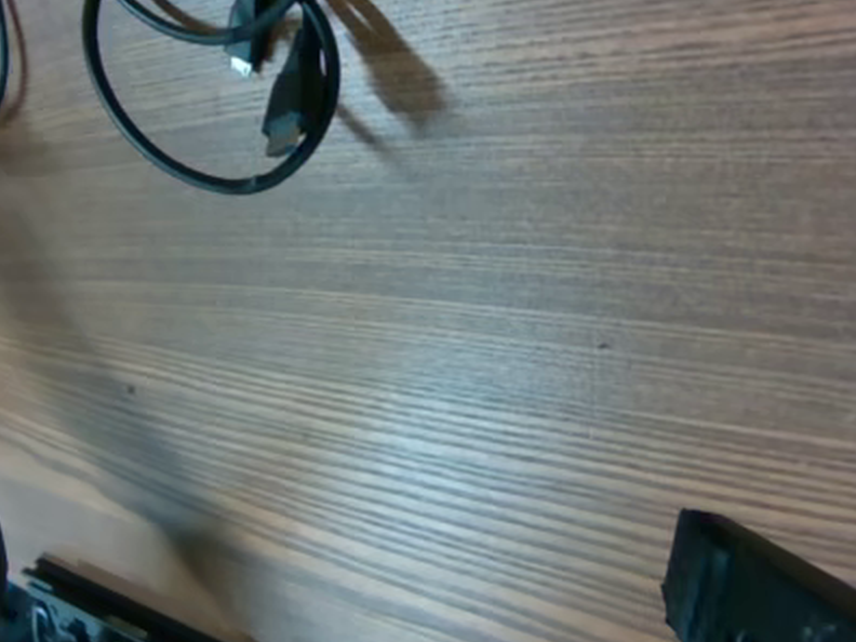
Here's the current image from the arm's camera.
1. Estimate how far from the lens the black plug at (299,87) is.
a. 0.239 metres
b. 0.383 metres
a
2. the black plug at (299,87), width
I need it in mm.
19 millimetres
